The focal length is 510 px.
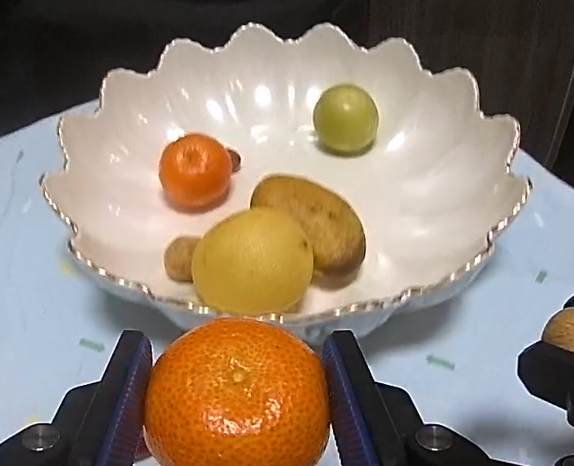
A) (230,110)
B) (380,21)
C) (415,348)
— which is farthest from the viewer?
(380,21)

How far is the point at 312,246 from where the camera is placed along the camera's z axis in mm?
264

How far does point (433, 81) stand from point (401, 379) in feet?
0.71

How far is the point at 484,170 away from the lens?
294mm

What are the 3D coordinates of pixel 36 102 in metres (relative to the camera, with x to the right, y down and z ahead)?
(-0.312, -0.164, 0.561)

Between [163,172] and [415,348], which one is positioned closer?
[415,348]

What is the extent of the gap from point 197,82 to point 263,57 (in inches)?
2.31

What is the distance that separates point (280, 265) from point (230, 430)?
13.6 cm

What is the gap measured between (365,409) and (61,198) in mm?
220

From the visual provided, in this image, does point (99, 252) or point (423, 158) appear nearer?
point (99, 252)

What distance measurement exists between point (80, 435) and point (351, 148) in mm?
304

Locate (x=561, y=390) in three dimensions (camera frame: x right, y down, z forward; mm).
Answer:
(80, 45, 125)

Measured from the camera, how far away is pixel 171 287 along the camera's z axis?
0.26 m

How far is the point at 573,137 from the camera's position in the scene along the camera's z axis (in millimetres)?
672

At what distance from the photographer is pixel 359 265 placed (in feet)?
0.89

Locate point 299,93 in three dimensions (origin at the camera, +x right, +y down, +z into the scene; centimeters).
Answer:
(1.1, -11.1, 39.1)

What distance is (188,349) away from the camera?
4.31 inches

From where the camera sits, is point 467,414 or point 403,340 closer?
point 467,414

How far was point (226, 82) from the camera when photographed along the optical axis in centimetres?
38.2

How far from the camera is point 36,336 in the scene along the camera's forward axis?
0.842 ft

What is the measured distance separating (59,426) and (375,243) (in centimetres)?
24.4

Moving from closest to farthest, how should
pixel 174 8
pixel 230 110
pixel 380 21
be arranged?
pixel 230 110, pixel 174 8, pixel 380 21

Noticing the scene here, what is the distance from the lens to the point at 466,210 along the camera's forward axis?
11.44 inches
